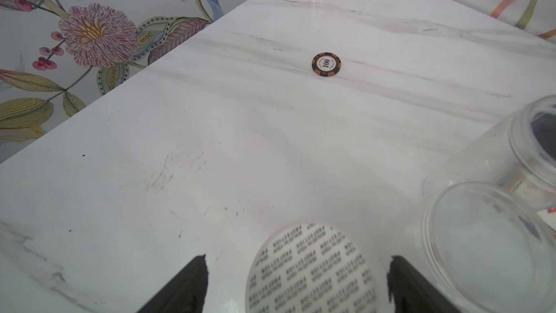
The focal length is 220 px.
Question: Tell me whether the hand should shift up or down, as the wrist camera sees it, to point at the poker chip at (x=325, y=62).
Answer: up

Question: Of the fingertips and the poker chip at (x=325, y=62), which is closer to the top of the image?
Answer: the poker chip at (x=325, y=62)

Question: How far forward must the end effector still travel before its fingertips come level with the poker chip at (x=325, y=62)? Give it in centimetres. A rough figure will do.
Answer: 26 cm

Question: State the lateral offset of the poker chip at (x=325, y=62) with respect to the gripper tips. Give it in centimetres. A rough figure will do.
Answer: 4 cm to the right

